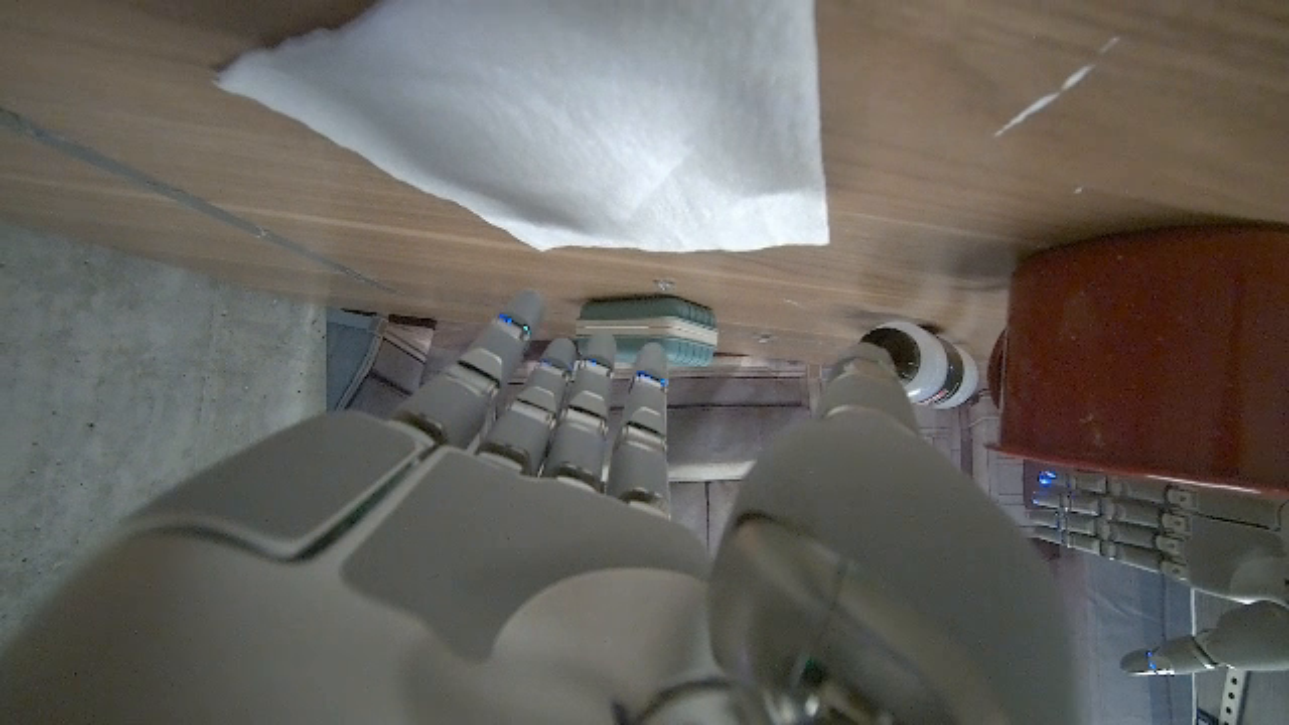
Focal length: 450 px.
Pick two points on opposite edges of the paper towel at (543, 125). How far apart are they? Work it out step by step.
Real size: about 15.4 cm
Edges: (309, 125), (818, 125)
Size in the image = 818 - 309 = 509 px
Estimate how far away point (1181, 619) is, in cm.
80.1
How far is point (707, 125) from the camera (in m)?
0.12
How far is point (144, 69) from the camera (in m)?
0.13
